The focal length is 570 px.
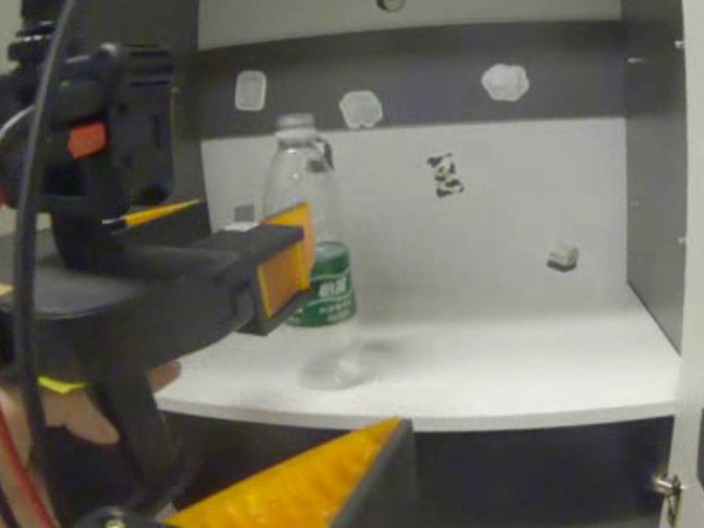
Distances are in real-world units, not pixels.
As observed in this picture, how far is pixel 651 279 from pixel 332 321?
0.290 meters

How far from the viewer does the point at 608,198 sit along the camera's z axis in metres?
0.543

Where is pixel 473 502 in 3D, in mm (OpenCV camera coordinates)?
(105, 289, 528)

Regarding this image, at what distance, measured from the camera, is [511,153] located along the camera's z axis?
0.555 metres

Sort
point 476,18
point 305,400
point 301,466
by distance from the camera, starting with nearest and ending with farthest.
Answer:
point 301,466, point 305,400, point 476,18

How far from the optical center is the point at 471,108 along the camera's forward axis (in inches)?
21.72

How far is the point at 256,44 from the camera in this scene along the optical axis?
1.925ft

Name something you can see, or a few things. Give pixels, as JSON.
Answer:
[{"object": "bottle", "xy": [312, 193]}]

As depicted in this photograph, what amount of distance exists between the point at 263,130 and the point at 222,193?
0.322ft

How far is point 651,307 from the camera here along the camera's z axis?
461 mm

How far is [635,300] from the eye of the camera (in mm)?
507

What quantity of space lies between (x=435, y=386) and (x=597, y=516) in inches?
10.03

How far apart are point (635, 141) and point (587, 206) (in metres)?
0.107

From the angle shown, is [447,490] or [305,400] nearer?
[305,400]

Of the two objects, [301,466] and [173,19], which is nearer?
[301,466]

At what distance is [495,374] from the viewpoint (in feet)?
1.332

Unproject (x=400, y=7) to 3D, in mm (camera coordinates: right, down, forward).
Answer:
(36, -310, 539)

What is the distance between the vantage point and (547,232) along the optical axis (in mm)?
571
